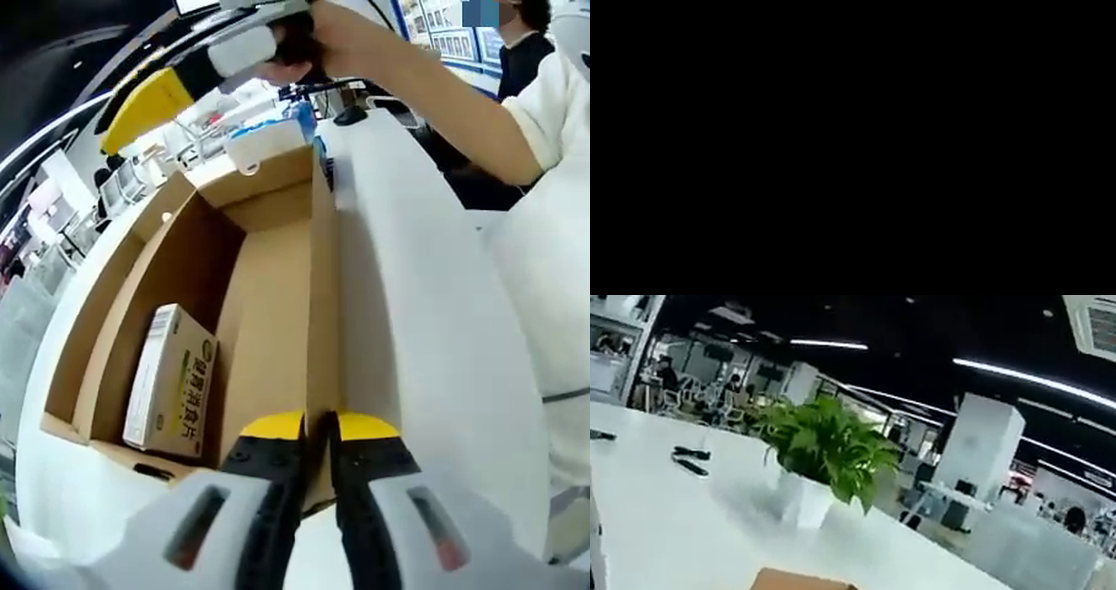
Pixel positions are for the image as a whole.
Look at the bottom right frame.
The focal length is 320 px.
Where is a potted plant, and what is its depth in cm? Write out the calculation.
Position in the image: (821, 459)
Edges: (814, 400), (845, 502)
Span in pixels = √((845 - 814)² + (502 - 400)²) = 107 px
Physical span ≈ 24.6 cm
Depth = focal length × physical span / span in pixels = 320 × 24.6 / 107 = 73.6 cm
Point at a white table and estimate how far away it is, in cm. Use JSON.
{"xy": [722, 536], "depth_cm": 58.1}
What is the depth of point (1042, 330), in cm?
239.1
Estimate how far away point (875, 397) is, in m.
5.71
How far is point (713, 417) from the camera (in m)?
5.17
